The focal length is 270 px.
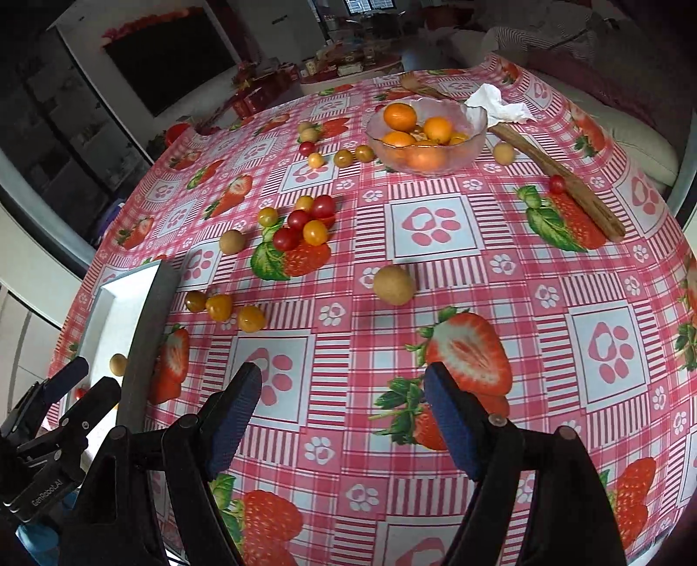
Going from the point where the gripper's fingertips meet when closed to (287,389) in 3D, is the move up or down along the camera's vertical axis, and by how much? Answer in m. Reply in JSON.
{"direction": "down", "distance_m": 0.026}

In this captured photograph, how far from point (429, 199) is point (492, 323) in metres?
0.13

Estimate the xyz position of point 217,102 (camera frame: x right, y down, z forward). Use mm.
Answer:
(-1436, -2255, 2233)

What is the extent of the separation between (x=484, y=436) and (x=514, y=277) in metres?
0.13

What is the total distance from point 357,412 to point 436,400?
6.9cm

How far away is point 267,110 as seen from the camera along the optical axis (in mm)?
528

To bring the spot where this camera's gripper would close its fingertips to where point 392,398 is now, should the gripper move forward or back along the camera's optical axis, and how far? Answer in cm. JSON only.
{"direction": "forward", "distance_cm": 2.1}

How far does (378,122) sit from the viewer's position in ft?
0.80

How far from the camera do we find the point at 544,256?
0.16 metres

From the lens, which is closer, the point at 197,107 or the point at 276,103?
the point at 197,107

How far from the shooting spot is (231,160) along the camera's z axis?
0.42 metres

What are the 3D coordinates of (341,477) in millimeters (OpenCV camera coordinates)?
(0, 107, 133)

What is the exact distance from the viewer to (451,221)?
0.20 meters

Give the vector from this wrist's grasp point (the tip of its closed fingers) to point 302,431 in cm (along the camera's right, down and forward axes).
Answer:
(-2.6, 4.9, 2.6)

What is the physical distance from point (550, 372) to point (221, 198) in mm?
423

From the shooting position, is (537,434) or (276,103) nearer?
(537,434)

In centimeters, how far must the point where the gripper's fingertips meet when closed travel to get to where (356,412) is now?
4.1

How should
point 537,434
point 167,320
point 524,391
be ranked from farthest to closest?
point 167,320
point 524,391
point 537,434

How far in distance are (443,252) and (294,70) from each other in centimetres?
424.8

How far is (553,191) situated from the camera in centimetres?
17.6

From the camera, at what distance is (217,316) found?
0.692ft

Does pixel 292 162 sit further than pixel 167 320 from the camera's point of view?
Yes

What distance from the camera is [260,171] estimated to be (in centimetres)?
34.5

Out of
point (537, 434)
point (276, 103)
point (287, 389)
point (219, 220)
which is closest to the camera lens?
point (537, 434)

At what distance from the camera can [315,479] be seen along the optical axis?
13.6 cm

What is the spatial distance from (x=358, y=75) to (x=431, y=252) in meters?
1.60

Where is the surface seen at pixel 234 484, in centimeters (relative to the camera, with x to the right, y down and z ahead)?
(-7.6, 13.3, 14.5)
